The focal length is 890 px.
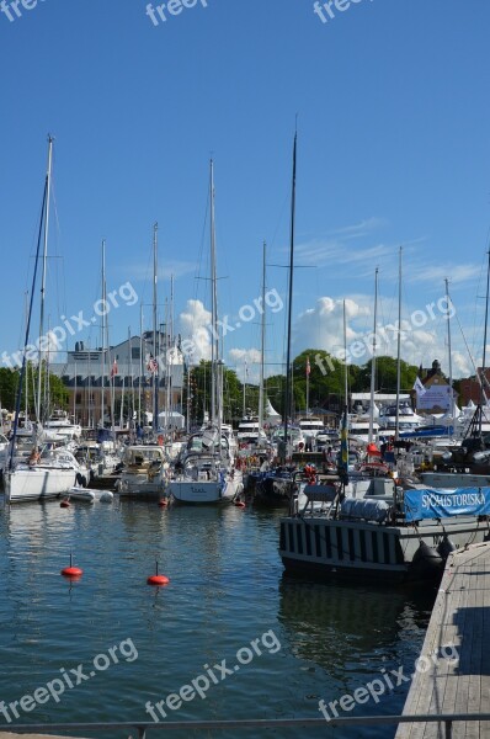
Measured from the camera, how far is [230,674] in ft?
61.4

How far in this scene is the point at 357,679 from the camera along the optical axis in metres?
18.3

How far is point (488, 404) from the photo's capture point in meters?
77.5

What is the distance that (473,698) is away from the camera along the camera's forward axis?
13.3 m

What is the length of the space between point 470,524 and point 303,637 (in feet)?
27.7

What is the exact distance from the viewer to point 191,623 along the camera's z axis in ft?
74.6

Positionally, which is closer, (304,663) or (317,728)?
(317,728)

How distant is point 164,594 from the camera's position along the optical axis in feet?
85.7

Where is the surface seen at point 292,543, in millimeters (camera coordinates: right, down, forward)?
(1541, 5663, 28844)

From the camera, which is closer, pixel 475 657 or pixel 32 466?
pixel 475 657

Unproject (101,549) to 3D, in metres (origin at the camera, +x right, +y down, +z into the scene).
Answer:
(-5.47, 6.87, 33.81)

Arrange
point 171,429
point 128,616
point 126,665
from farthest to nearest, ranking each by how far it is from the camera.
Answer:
point 171,429
point 128,616
point 126,665

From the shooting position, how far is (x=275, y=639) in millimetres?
21531

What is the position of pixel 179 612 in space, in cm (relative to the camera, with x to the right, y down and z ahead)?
(-177, 655, 2389)

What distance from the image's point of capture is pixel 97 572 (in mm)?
29359

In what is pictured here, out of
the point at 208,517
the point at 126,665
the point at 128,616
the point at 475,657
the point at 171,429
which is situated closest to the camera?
the point at 475,657

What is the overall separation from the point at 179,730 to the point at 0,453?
1952 inches

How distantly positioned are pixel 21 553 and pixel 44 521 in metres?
9.05

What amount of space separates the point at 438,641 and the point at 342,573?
10739 mm

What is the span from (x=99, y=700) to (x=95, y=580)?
1098 centimetres

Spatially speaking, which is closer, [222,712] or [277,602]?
[222,712]

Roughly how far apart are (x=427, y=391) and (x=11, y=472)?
40956mm

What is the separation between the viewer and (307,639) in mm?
21656
